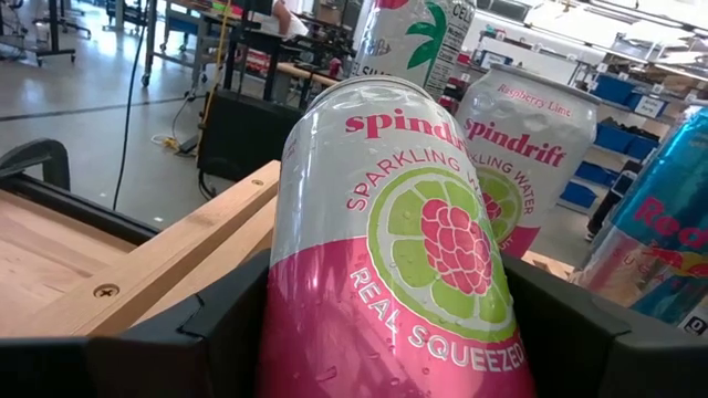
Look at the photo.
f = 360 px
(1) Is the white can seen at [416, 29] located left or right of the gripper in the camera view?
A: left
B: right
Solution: B: right
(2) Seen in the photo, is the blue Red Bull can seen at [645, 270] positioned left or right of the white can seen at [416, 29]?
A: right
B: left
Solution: A: right
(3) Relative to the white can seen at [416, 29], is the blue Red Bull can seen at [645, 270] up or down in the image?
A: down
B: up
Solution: A: down
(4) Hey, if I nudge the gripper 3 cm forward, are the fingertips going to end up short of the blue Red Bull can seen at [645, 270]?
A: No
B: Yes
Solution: B: Yes
